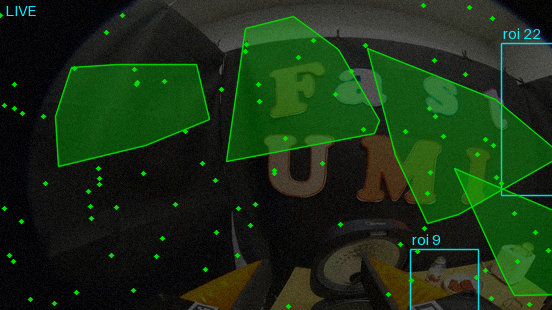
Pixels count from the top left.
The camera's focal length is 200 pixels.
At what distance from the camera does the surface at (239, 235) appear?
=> I'd say 96.7 cm.
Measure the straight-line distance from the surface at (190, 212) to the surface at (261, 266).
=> Somewhere around 68.1 cm.
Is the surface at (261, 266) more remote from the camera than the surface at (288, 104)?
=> no
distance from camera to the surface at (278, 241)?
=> It's 91.2 cm away.
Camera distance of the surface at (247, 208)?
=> It's 98.6 cm away.
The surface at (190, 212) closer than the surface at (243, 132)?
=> yes
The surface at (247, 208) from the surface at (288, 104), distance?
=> The distance is about 63.6 cm.
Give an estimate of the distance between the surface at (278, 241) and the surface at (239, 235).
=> Approximately 22.5 cm.
